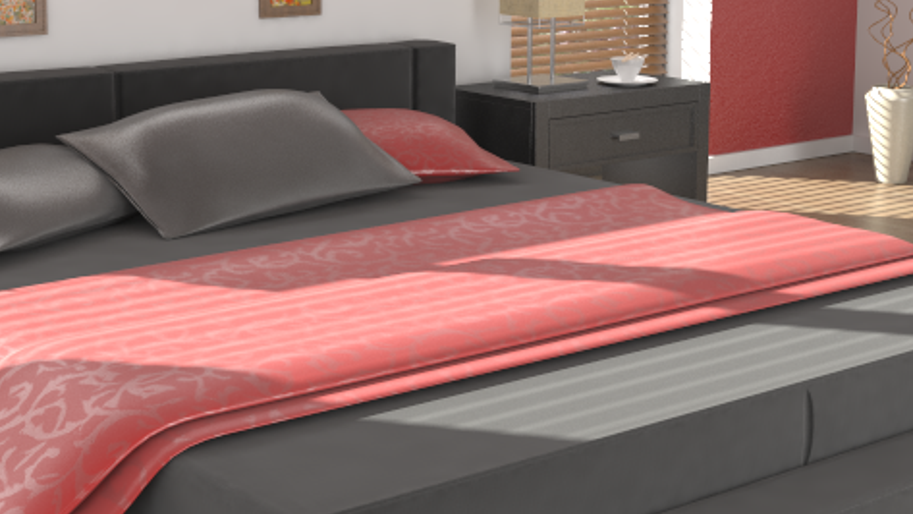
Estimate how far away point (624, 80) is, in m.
5.07
